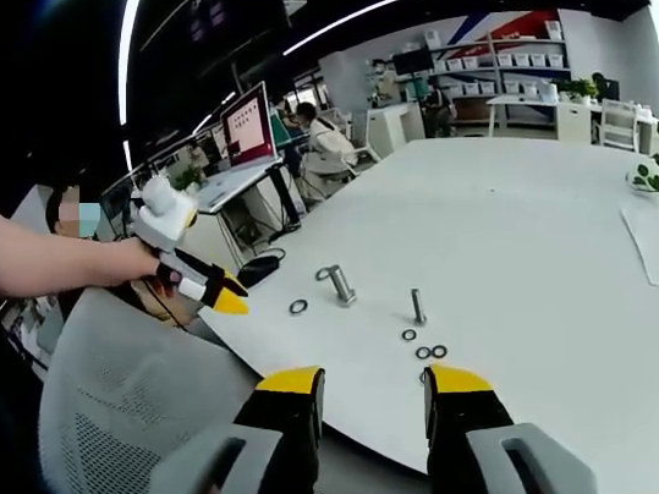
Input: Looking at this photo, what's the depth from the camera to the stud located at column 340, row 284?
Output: Around 0.38 m
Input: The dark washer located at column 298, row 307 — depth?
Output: Around 0.44 m
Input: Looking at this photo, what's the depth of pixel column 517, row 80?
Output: Around 3.22 m
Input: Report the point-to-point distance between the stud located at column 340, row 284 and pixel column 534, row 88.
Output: Around 3.69 m
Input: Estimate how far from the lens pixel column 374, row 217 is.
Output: Around 0.62 m
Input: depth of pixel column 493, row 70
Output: Around 3.48 m
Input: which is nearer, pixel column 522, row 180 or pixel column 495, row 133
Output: Pixel column 522, row 180
